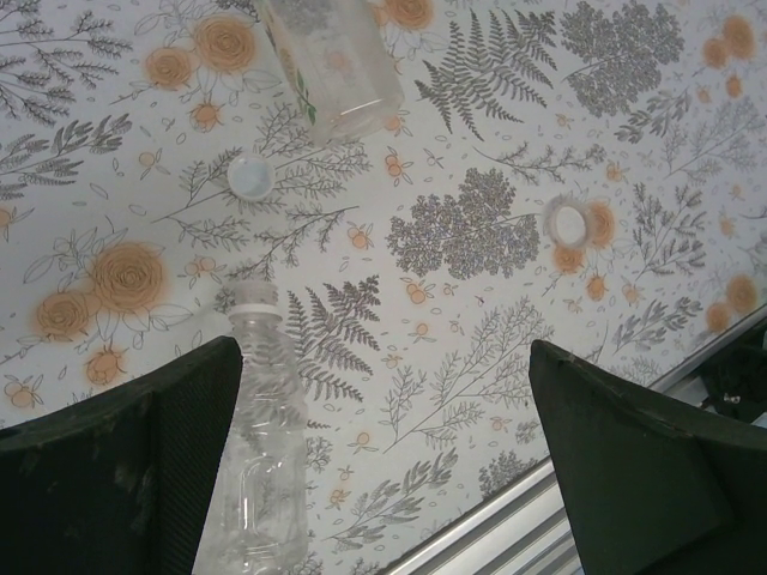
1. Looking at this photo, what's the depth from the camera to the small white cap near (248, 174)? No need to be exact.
I'd say 31 centimeters.
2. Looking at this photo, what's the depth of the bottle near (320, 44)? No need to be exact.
I'd say 29 centimeters.
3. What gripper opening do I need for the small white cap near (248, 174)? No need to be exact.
I'd estimate 3 centimeters.
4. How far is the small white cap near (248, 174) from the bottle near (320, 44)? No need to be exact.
About 9 centimeters.
